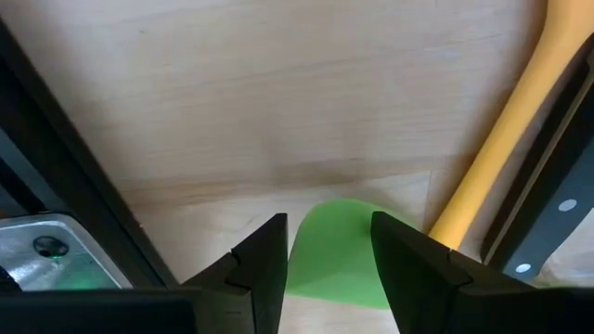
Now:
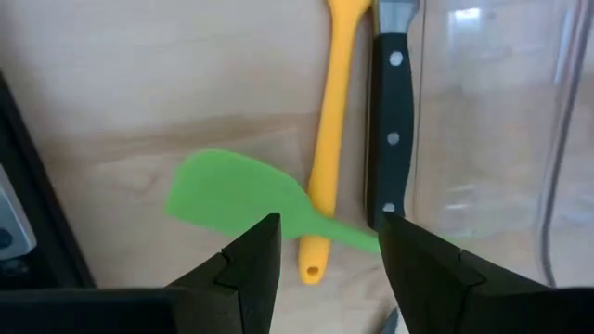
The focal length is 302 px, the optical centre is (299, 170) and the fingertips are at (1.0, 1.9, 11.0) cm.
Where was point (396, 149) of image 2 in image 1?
[564, 215]
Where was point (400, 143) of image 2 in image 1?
[572, 210]
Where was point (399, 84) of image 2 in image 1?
out of view
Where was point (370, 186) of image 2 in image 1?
[508, 241]
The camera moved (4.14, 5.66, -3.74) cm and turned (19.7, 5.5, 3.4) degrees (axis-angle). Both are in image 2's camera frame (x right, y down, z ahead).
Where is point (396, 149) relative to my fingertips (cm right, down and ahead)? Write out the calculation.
Same point in image 1: (564, 215)
Lens distortion: small
With the camera's turn undone = (564, 215) rotated by (-19.7, -5.5, -3.4) degrees = (546, 307)
Parallax in y = 307 − 149 = 158 px
Pixels from centre = 307 − 170 = 137 px
Depth = (focal length × move down − pixels from centre × move ahead) ÷ parallax = (302 × 5.66 − 137 × (-3.74)) ÷ 158 = (1709.32 − (-512.38)) ÷ 158 = 2221.7 ÷ 158 = 14.1 cm
Right of the camera = (x − centre x) × depth ÷ focal length = (396 − 299) × 14.1 ÷ 302 = 4.5 cm
Down from the camera = (y − centre y) × depth ÷ focal length = (149 − 170) × 14.1 ÷ 302 = -1.0 cm
Offset = (right, down, depth) − fingertips = (4.5, -1.0, 14.1) − (1.0, 1.9, 11.0) = (3.5, -2.9, 3.1) cm
If I closed now, would that point be between the fingertips? no
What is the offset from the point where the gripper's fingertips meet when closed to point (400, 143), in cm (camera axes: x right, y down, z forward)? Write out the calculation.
Same point in image 1: (572, 210)
Lens distortion: small
With the camera's turn undone = (572, 210) rotated by (-19.7, -5.5, -3.4) degrees = (551, 300)
Parallax in y = 300 − 143 = 157 px
Pixels from centre = 300 − 170 = 130 px
Depth = (focal length × move down − pixels from centre × move ahead) ÷ parallax = (302 × 5.66 − 130 × (-3.74)) ÷ 157 = (1709.32 − (-486.2)) ÷ 157 = 2195.52 ÷ 157 = 14.0 cm
Right of the camera = (x − centre x) × depth ÷ focal length = (400 − 299) × 14.0 ÷ 302 = 4.7 cm
Down from the camera = (y − centre y) × depth ÷ focal length = (143 − 170) × 14.0 ÷ 302 = -1.3 cm
Offset = (right, down, depth) − fingertips = (4.7, -1.3, 14.0) − (1.0, 1.9, 11.0) = (3.7, -3.2, 3.0) cm
If I closed now, would that point be between the fingertips? no
